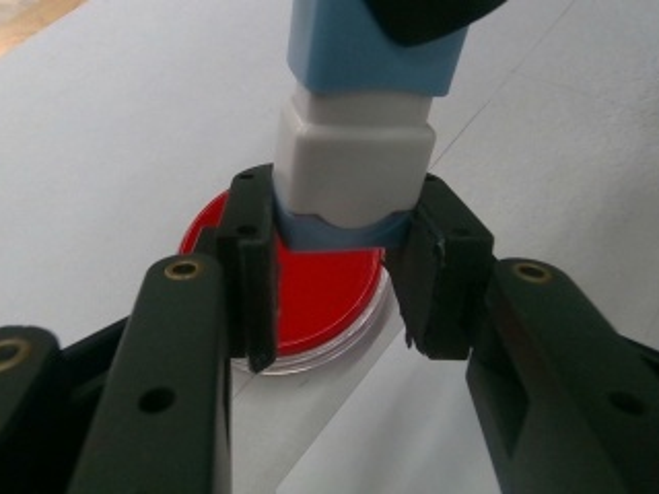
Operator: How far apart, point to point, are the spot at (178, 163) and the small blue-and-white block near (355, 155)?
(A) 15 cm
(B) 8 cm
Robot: A
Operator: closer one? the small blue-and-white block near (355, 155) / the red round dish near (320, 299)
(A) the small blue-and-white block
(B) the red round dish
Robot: A
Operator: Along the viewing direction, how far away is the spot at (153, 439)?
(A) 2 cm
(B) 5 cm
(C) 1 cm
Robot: B
